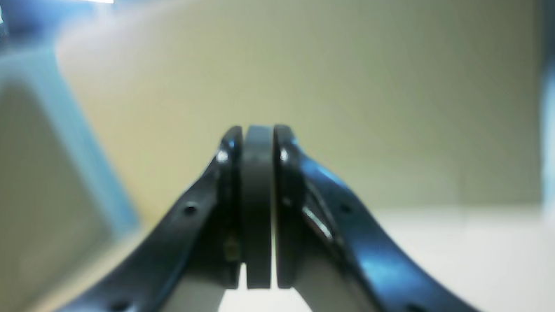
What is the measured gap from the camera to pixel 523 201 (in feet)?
1.728

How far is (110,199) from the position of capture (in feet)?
2.759

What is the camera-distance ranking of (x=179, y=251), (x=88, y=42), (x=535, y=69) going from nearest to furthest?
(x=179, y=251), (x=535, y=69), (x=88, y=42)

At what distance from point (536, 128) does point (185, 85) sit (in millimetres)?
505

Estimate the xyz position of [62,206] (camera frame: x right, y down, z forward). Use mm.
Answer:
(-415, 98, 753)

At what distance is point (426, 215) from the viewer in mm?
585

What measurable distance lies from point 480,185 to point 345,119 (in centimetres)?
21.5

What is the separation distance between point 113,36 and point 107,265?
0.433 m

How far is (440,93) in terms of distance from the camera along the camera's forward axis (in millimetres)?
499

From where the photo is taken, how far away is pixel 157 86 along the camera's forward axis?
25.50 inches

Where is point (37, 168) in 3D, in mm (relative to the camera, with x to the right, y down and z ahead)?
(-445, 24, 726)

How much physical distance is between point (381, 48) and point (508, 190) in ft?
0.885

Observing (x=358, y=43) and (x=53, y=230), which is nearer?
(x=358, y=43)

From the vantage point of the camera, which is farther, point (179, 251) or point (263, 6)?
point (263, 6)

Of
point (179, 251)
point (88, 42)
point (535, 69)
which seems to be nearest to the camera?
point (179, 251)

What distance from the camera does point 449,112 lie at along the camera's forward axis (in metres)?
0.505

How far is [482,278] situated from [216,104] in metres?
0.449

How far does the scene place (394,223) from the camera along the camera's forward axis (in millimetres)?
589

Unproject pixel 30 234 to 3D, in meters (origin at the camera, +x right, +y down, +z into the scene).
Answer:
(-0.442, 0.141, 0.696)

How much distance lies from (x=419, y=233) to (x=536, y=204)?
164 millimetres

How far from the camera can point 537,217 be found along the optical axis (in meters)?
0.513

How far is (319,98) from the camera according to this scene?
1.822ft

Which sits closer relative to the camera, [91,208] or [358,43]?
[358,43]
